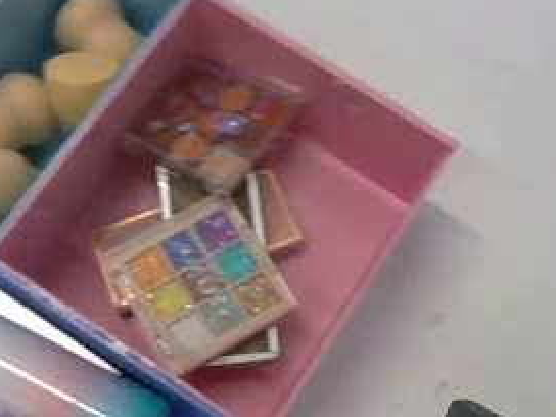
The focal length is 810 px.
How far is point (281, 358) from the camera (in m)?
0.417
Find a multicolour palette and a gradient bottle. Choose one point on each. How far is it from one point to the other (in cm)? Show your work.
Multicolour palette: at (203, 285), depth ~ 39.1 cm
Gradient bottle: at (93, 413), depth ~ 36.4 cm
Gap across the image ~ 7.7 cm
Depth gap = 39.1 - 36.4 = 2.7 cm
Straight-line distance = sqrt(gap across the image**2 + depth gap**2) = sqrt(7.7**2 + 2.7**2) = 8.2 cm
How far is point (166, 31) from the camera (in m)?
0.384
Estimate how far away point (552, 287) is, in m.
0.438
